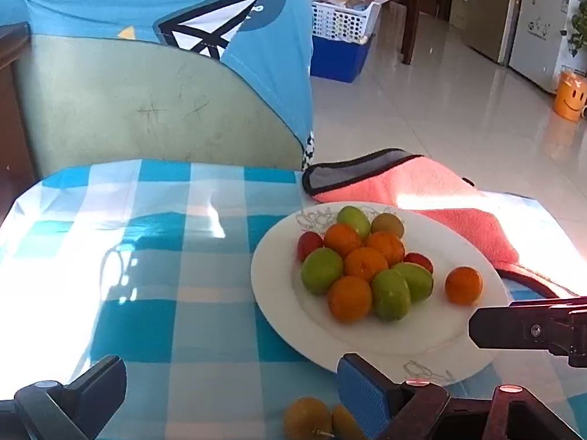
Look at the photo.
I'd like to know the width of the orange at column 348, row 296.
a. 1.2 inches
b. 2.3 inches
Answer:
a. 1.2 inches
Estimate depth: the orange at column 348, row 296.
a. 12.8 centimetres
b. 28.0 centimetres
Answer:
b. 28.0 centimetres
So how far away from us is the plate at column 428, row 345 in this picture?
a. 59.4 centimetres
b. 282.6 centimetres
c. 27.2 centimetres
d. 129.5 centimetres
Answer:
c. 27.2 centimetres
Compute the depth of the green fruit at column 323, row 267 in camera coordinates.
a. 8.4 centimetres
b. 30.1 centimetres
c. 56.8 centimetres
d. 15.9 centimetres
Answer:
b. 30.1 centimetres
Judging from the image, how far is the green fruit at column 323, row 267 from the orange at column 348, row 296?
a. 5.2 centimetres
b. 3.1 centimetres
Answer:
b. 3.1 centimetres
